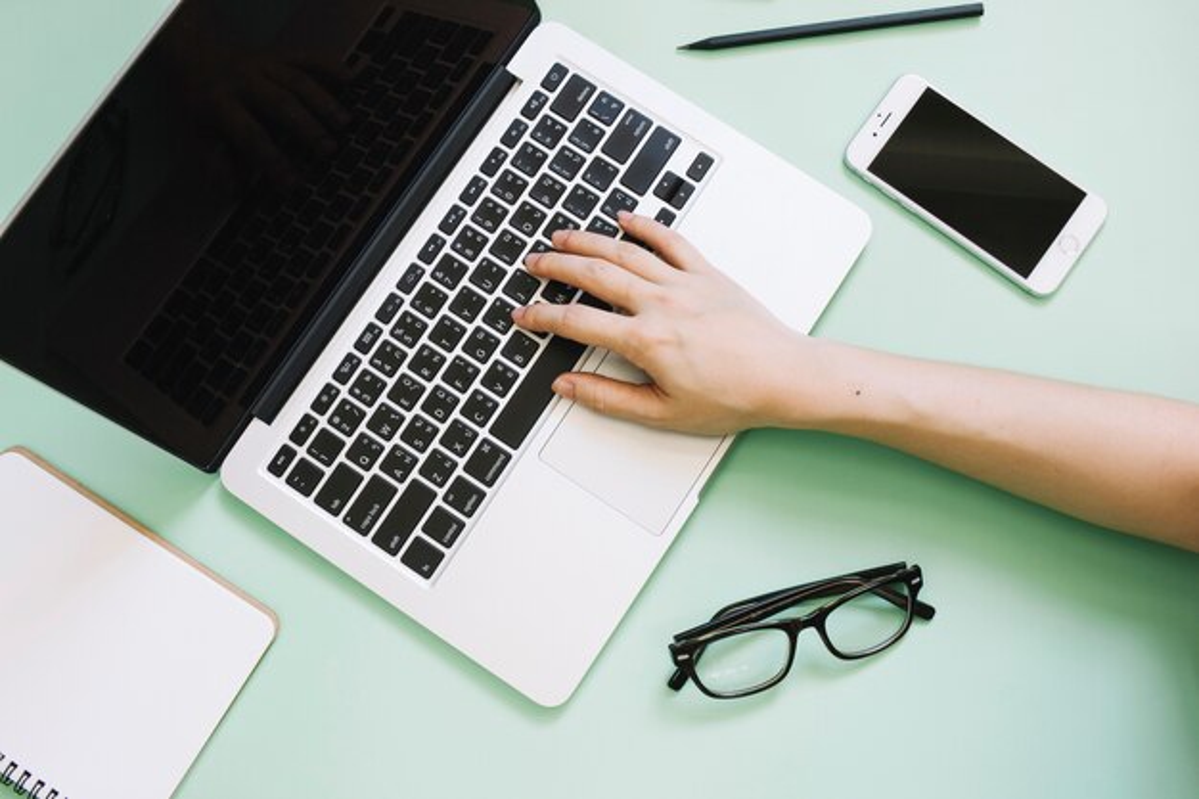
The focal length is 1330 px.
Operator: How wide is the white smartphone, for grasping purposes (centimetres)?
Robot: roughly 6.4 centimetres
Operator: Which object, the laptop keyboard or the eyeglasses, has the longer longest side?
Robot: the laptop keyboard
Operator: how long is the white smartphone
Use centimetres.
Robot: roughly 14.1 centimetres
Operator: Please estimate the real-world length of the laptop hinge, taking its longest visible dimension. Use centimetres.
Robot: roughly 23.7 centimetres
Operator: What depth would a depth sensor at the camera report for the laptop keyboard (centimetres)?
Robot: roughly 72.8 centimetres
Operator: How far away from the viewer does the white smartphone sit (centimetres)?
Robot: roughly 74.7 centimetres
